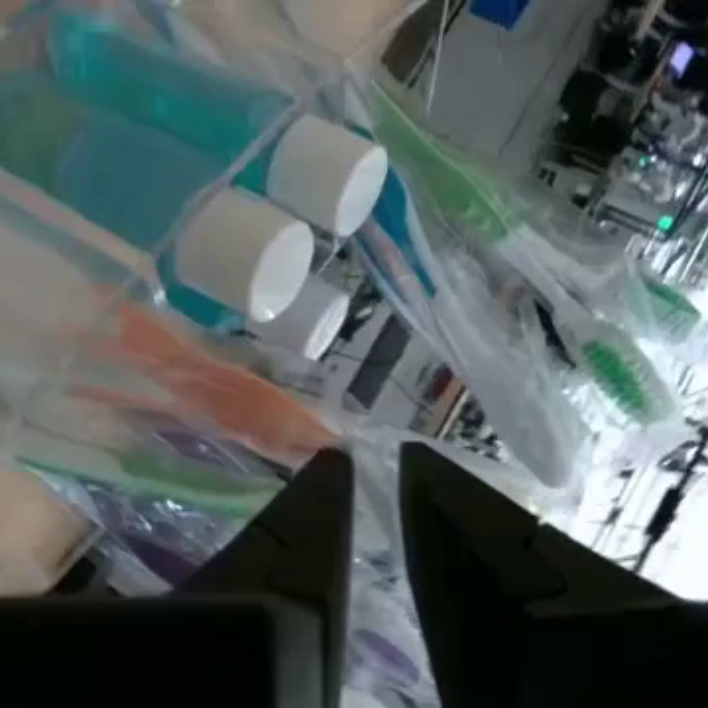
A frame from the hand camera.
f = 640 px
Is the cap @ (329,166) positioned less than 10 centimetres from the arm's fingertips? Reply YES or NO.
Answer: YES
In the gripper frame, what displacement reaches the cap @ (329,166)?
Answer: 0.7 centimetres to the left, then 4.6 centimetres up, then 5.2 centimetres forward
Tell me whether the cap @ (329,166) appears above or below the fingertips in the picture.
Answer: above
